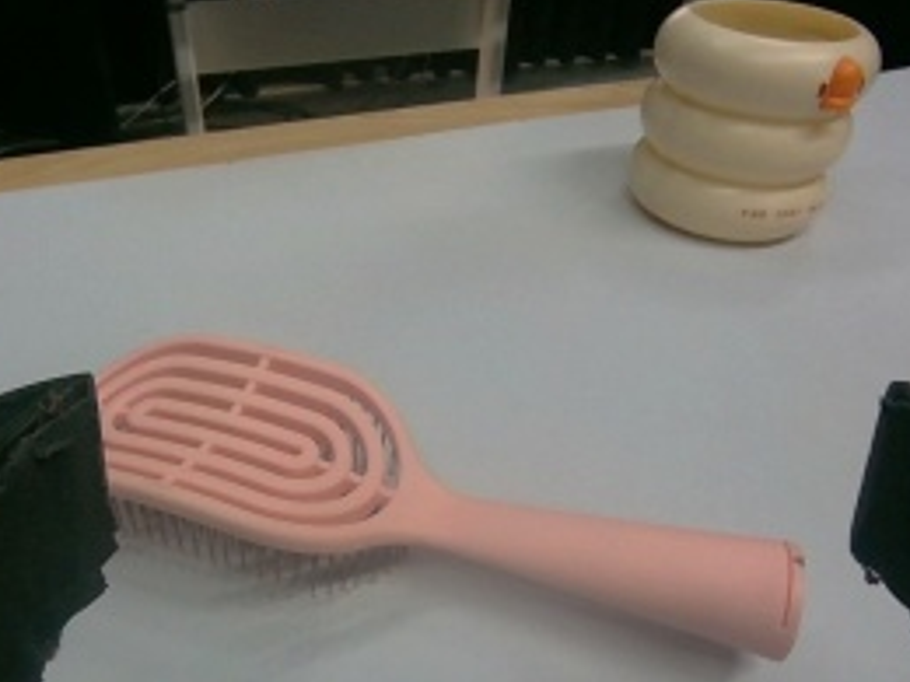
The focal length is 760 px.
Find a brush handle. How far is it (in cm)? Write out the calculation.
Pixel: (712, 582)
Edges: (437, 497), (799, 606)
Span in the image = √((799 - 437)² + (606 - 497)²) = 378 px
True span ≈ 9.6 cm
Depth = focal length · true span / span in the image = 760 · 9.6 / 378 = 19.3 cm
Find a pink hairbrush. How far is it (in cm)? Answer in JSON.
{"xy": [257, 442], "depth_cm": 22.3}
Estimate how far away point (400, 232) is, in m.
0.388
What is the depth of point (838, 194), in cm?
44.2
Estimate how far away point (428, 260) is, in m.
0.369
